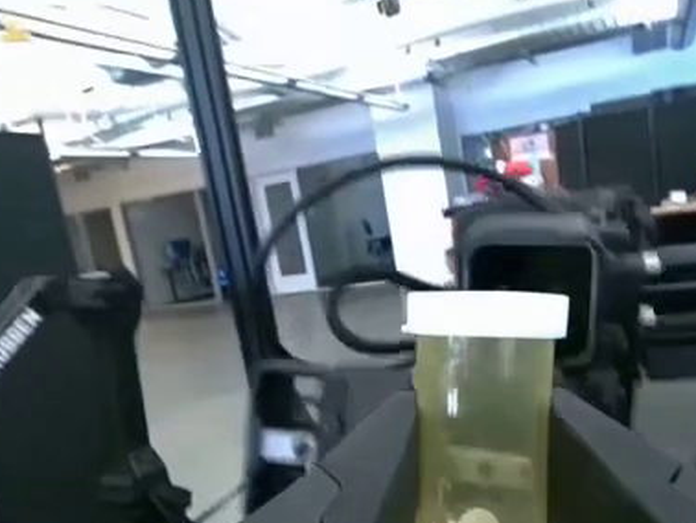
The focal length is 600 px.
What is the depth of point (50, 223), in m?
2.118
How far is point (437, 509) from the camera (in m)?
0.096
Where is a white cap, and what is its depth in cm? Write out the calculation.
Position in the image: (518, 315)
Edge pixels: (408, 312), (568, 316)
Size in the image = √((568 - 408)² + (316 - 312)²) = 160 px
True size ≈ 2.6 cm
Distance from the camera = focal length · true size / size in the image = 600 · 2.6 / 160 = 9.8 cm
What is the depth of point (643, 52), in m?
4.566
